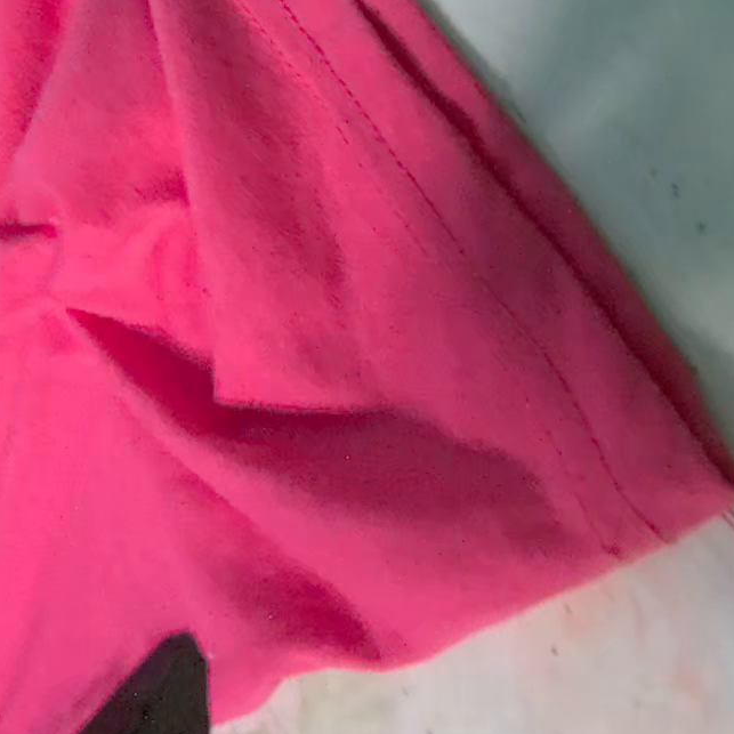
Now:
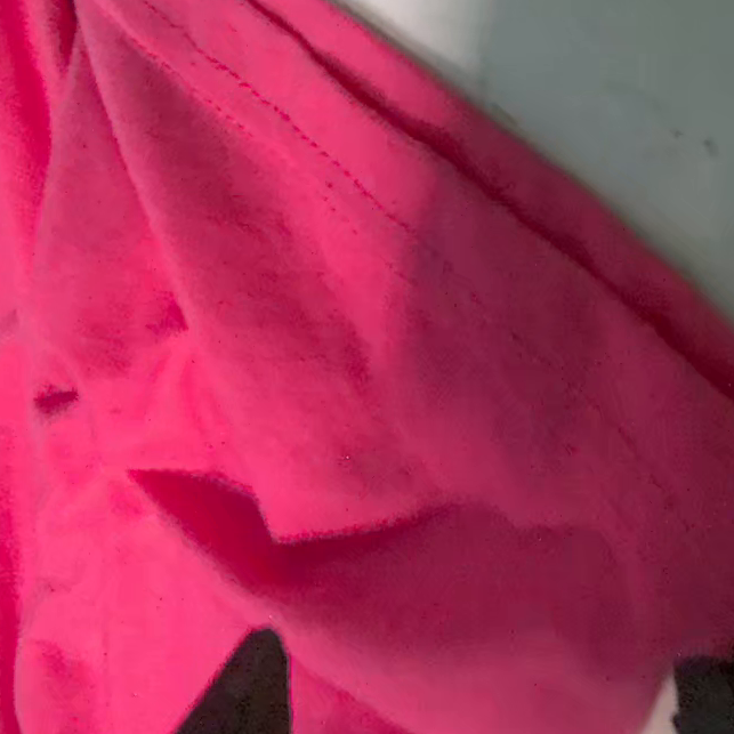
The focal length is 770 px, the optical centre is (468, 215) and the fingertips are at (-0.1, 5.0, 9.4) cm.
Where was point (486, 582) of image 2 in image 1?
[412, 472]
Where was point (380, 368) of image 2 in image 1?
[356, 283]
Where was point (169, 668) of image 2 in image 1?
[62, 492]
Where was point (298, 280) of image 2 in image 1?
[296, 190]
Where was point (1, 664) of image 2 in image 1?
out of view
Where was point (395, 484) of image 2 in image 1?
[346, 380]
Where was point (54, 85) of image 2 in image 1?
out of view
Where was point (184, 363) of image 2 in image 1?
[162, 230]
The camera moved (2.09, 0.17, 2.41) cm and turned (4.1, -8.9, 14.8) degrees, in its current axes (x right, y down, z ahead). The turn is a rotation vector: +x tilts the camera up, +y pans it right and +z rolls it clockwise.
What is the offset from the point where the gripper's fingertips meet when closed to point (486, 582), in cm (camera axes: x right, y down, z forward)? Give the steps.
Same point in image 1: (412, 472)
Lens distortion: small
Corrected for the turn = (412, 472) rotated by (-4.1, 8.9, -14.8) degrees = (608, 527)
Shift in x = 608 − 486 = 122 px
Pixels from centre = 608 − 468 = 140 px
Depth = (focal length × move right − pixels from centre × move ahead) ÷ shift = (770 × 2.09 − 140 × 2.41) ÷ 122 = (1609.3 − 337.4) ÷ 122 = 1271.9 ÷ 122 = 10.4 cm
Right of the camera ≈ 0.2 cm
Down from the camera ≈ 4.6 cm
Offset = (right, down, depth) − fingertips = (0.2, 4.6, 10.4) − (-0.1, 5.0, 9.4) = (0.3, -0.4, 1.0) cm
Between the fingers? maybe
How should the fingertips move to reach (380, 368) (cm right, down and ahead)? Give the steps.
Same point in image 1: (356, 283)
Lens distortion: small
Corrected for the turn = (356, 283) rotated by (-4.1, 8.9, -14.8) degrees = (503, 349)
Shift in x = 503 − 380 = 123 px
Pixels from centre = 503 − 468 = 35 px
Depth = (focal length × move right − pixels from centre × move ahead) ÷ shift = (770 × 2.09 − 35 × 2.41) ÷ 123 = (1609.3 − 84.35) ÷ 123 = 1524.95 ÷ 123 = 12.4 cm
Right of the camera ≈ -1.4 cm
Down from the camera ≈ 2.3 cm
Offset = (right, down, depth) − fingertips = (-1.4, 2.3, 12.4) − (-0.1, 5.0, 9.4) = (-1.3, -2.7, 3.0) cm
Between the fingers? no
